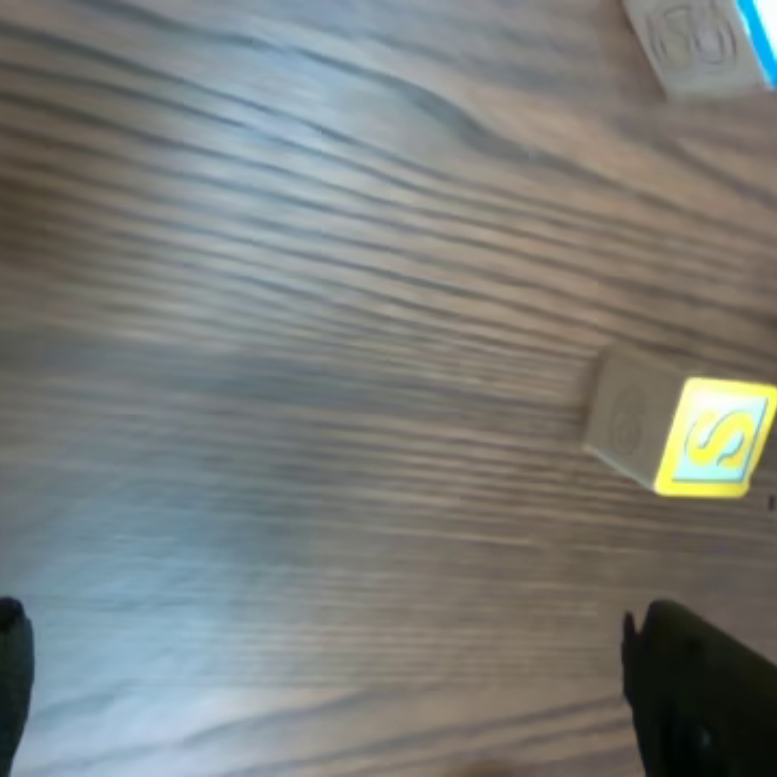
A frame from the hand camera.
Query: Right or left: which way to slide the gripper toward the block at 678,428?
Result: right
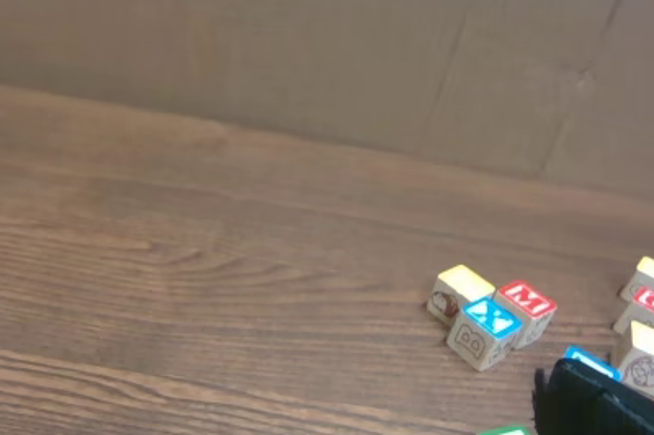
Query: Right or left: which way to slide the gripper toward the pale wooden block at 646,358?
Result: right
